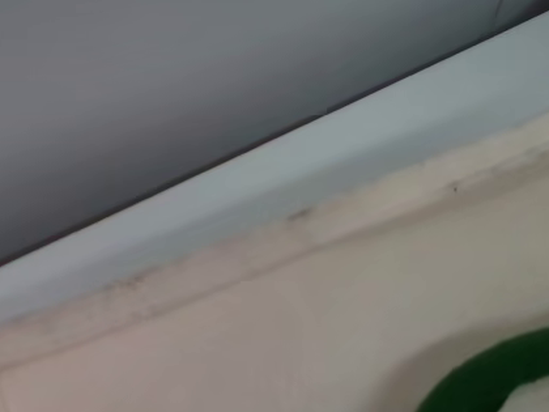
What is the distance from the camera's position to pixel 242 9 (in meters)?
0.292

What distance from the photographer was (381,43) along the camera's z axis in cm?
36.9

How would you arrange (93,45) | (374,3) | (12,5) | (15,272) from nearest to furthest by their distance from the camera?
1. (12,5)
2. (93,45)
3. (15,272)
4. (374,3)

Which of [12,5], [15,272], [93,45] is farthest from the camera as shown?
[15,272]

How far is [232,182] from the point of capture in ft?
1.057

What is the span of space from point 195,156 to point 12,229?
0.283ft

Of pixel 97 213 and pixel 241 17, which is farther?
pixel 97 213

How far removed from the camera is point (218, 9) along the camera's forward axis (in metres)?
0.284

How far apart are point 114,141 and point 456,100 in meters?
0.150

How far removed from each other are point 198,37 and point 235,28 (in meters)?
0.017

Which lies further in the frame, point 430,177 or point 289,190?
point 289,190

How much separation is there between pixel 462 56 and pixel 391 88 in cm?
3.8

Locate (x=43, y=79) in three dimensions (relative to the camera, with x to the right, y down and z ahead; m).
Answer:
(-0.076, -0.042, 0.258)

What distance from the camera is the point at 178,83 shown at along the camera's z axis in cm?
30.3

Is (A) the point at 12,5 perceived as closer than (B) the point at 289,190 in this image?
Yes

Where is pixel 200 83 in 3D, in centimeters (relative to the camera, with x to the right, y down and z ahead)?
(-2.9, -4.9, 31.2)

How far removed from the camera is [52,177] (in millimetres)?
304

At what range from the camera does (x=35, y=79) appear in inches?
10.09

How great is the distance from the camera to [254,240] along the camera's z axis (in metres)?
0.244

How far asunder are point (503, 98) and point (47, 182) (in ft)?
0.648

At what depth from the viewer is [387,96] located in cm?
35.2

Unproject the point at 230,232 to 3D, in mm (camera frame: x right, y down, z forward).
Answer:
(-17, 10, 310)

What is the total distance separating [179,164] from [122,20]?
0.334 feet
